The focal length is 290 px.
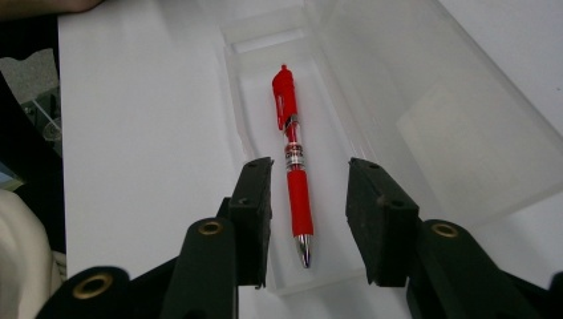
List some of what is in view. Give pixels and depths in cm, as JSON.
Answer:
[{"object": "pen", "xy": [292, 153], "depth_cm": 17.9}, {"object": "case", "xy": [425, 113], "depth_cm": 13.3}]

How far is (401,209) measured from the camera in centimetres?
7.1

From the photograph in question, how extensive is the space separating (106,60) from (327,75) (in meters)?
0.206

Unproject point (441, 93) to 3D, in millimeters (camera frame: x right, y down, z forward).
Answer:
(69, -28, 124)

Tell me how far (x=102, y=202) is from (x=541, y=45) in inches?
13.09

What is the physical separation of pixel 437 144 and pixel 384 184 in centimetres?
6.0

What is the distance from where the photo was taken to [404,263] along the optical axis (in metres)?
0.075

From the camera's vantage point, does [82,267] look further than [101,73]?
No

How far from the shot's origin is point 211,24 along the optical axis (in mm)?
276

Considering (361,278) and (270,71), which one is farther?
(270,71)

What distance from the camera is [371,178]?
0.087 metres

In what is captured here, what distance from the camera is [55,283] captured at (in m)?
0.251

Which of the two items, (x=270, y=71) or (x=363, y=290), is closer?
(x=363, y=290)

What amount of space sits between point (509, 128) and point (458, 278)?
7.1 cm

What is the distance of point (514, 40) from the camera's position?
0.220m

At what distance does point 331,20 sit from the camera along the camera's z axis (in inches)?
10.14

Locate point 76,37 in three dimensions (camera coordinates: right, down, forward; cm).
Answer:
(-21.0, -12.5, 29.4)

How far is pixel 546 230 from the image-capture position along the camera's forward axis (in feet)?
0.492
